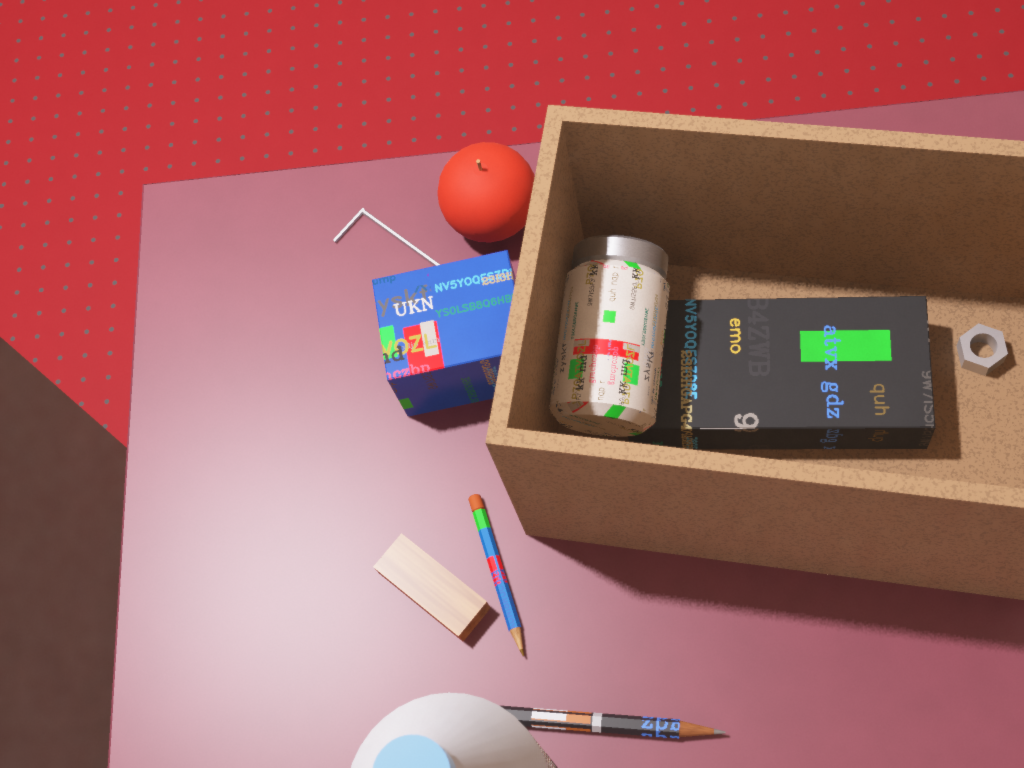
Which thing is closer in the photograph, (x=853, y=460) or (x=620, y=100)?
(x=853, y=460)

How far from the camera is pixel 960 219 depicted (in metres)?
0.827

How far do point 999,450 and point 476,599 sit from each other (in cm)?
32.5

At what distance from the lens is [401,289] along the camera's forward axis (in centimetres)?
89.4

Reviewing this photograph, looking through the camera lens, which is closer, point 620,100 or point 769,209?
point 769,209

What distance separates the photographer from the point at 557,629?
869mm

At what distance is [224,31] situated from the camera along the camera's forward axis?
1.816 m

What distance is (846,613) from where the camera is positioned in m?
0.850

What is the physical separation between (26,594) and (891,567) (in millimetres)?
794

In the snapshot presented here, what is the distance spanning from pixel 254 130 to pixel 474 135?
271 millimetres

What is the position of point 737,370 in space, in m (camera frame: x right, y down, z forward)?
(0.135, -0.008, 0.870)

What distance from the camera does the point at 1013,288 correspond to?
0.894 m

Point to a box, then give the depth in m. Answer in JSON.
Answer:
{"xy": [795, 374], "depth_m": 0.864}

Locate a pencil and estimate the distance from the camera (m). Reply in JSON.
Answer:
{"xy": [496, 569], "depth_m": 0.879}

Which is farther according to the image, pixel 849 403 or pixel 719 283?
pixel 719 283

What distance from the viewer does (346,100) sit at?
175.4 cm

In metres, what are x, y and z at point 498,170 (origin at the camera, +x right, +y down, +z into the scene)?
(-0.009, -0.136, 0.923)

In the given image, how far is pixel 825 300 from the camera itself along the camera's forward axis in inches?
34.62

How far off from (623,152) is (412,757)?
0.401 metres
